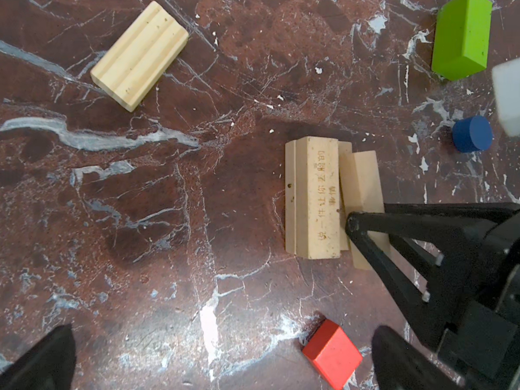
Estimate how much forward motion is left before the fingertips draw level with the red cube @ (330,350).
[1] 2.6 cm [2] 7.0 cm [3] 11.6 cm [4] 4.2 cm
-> 2
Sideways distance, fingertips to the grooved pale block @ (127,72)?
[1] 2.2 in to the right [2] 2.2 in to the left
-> 2
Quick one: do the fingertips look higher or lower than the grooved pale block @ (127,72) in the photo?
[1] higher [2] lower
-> 2
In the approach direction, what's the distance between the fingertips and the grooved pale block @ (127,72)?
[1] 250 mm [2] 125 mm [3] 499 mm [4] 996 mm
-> 2
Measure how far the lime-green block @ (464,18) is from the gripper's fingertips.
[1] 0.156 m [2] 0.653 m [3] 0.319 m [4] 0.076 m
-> 3
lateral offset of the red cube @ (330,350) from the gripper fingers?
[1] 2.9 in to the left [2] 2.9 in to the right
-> 2
